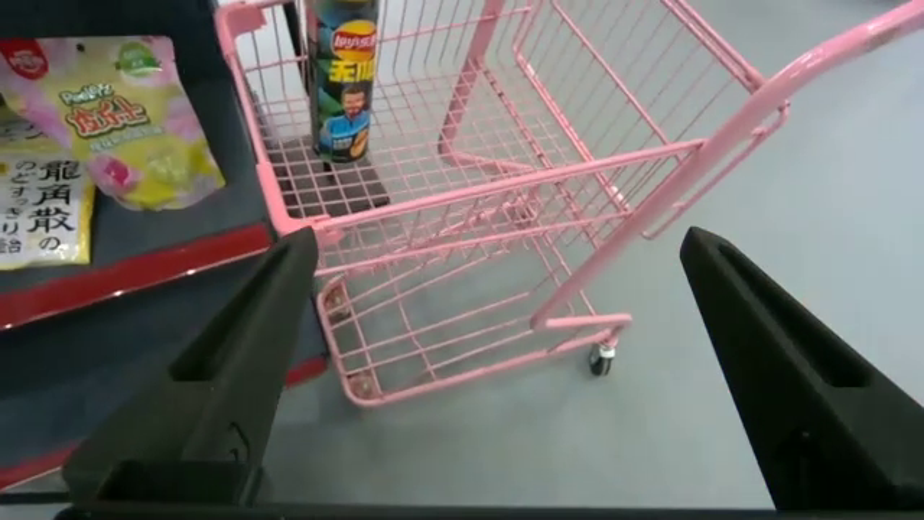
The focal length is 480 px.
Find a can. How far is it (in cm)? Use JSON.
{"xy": [335, 96], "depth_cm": 47.3}
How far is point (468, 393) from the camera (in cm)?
107.8
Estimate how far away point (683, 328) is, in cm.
122.2
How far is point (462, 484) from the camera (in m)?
0.998
